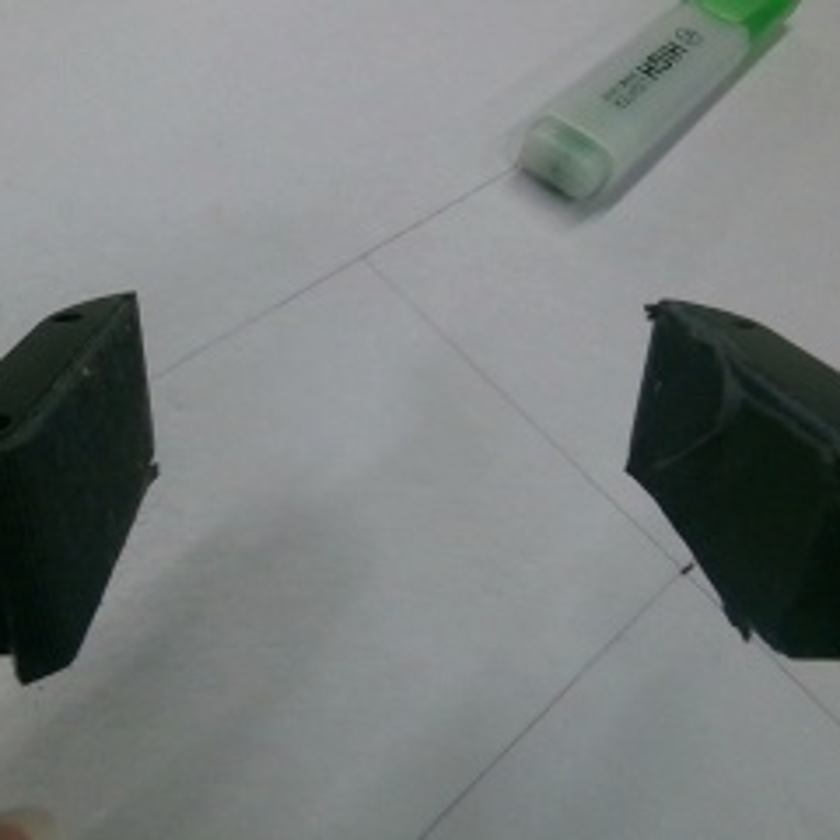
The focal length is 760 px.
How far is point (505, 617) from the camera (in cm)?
13.4
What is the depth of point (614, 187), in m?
0.190
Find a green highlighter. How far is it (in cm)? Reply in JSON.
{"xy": [607, 120], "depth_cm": 17.9}
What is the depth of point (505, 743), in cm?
12.4
